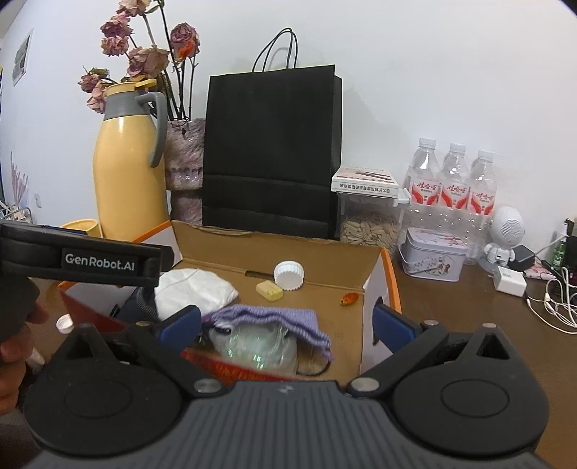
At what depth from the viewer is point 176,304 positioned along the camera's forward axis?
0.242m

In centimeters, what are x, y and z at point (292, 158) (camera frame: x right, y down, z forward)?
(0.7, -13.8, 43.4)

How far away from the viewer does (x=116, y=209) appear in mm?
382

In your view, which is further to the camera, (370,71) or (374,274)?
(370,71)

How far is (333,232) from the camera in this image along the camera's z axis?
463 millimetres

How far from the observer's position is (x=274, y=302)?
0.338 meters

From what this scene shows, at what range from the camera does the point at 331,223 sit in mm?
450

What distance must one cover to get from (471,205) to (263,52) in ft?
1.719

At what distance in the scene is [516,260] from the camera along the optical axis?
0.404 m

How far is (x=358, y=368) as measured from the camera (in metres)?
0.237

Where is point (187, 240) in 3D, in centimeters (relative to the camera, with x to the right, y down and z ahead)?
(-15.9, -0.2, 40.8)

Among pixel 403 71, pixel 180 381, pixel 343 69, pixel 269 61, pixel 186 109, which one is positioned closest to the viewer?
pixel 180 381

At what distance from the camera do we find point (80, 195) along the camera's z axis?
0.839 meters

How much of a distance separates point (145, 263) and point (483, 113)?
1.921 feet

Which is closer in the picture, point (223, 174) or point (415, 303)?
point (415, 303)

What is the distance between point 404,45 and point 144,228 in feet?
1.957

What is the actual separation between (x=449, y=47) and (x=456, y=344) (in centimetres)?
56.6
